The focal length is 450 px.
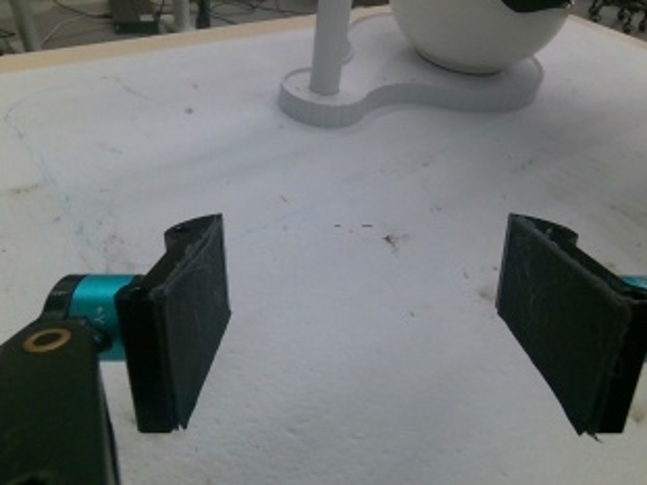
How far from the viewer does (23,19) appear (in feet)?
4.452

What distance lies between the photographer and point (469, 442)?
0.491 ft

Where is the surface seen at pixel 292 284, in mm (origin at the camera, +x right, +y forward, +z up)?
(-13, 189, -17)

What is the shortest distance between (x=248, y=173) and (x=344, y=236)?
0.066 metres

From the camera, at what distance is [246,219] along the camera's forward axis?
0.214 m

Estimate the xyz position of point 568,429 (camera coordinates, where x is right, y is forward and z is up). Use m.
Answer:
(0.087, 0.158, -0.066)

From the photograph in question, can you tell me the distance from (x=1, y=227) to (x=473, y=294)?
20.5 centimetres

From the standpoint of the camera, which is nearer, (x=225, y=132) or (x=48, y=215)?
(x=48, y=215)

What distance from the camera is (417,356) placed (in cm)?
17.2

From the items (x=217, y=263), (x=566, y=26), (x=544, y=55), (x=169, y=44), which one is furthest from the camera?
(x=566, y=26)

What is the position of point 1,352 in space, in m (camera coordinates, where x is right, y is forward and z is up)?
(-0.047, 0.065, -0.016)

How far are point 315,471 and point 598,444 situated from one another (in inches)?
3.94

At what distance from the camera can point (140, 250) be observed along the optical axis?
19.1 centimetres

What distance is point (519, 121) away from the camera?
0.339m

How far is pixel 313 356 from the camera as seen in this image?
0.165 m

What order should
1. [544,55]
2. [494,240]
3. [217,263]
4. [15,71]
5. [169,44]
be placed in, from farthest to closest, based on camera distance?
1. [544,55]
2. [169,44]
3. [15,71]
4. [494,240]
5. [217,263]

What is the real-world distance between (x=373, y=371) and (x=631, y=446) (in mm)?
93

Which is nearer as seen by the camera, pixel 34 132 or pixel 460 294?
pixel 460 294

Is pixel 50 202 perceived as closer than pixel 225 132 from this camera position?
Yes

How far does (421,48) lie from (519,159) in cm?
11.8

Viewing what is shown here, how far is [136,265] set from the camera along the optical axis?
0.184 m

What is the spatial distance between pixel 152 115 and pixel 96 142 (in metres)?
0.041

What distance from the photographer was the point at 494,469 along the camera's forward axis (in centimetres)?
14.4
